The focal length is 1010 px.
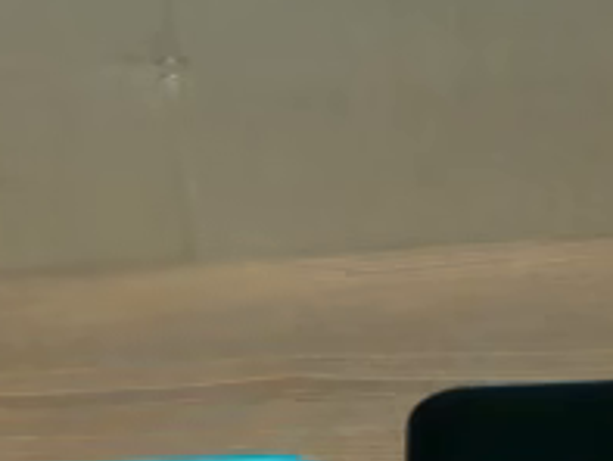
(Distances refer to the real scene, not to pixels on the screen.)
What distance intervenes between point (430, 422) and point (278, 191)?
270mm

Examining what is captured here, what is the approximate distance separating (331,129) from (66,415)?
9.29 inches

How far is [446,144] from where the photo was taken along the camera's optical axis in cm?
60.9

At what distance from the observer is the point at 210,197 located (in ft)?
2.099

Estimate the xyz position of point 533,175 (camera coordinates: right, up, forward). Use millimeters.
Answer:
(135, 32, 609)

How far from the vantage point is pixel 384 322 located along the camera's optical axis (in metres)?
0.547

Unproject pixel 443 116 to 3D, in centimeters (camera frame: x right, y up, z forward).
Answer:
(8.1, 6.7, 60.4)

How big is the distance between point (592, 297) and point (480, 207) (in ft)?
0.334

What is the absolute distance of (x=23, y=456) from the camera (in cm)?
46.5

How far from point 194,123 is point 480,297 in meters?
0.205

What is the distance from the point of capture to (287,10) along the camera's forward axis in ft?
1.949

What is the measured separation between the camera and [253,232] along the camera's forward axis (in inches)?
25.38

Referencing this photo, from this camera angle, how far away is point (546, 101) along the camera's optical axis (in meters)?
0.594

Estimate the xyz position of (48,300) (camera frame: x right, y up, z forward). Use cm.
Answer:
(-16.1, -4.4, 62.5)

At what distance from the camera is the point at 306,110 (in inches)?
24.11

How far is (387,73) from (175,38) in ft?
0.417

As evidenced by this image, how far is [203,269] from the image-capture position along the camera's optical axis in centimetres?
64.4
